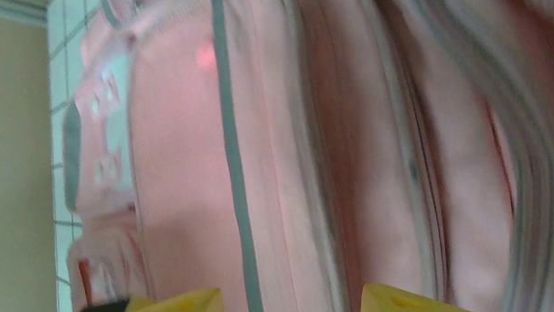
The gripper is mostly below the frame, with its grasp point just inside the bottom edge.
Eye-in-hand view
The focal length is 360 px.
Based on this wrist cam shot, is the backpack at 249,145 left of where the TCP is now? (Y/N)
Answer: Y
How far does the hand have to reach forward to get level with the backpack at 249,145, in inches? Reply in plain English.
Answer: In the pointing direction, the distance still to close between the jaws and the backpack at 249,145 is 3.6 inches.
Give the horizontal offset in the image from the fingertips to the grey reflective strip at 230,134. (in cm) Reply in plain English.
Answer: I need to move sideways to line up with the grey reflective strip at 230,134, and the move is 2.8 centimetres to the left.
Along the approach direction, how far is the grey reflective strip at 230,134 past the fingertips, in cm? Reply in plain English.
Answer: In the gripper's forward direction, the gap from the tips to the grey reflective strip at 230,134 measures 10.2 centimetres.
